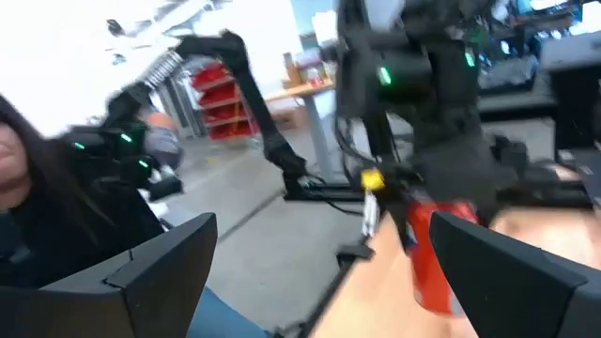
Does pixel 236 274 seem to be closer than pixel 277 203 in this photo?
Yes

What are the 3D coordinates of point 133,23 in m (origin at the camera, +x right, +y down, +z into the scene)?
(-2.486, -2.247, 4.592)

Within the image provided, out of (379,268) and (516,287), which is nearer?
(516,287)

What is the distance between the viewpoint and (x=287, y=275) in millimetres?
1857

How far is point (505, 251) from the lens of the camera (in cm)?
7.4

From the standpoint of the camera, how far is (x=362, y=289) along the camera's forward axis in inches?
17.00

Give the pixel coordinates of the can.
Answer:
[434,263]

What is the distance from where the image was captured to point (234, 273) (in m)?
2.038

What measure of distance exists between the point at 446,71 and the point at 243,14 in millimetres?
5127

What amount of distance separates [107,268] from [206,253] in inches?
1.32

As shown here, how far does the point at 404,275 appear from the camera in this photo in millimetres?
434

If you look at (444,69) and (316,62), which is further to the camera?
(316,62)

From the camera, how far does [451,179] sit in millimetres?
239

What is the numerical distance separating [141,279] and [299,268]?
1.923 m

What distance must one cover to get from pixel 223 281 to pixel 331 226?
0.840 meters

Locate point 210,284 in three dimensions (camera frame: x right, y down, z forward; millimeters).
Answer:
(-567, 752, 1992)

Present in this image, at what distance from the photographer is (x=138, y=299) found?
63 mm

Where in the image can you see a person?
[38, 188]

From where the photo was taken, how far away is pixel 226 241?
98.52 inches
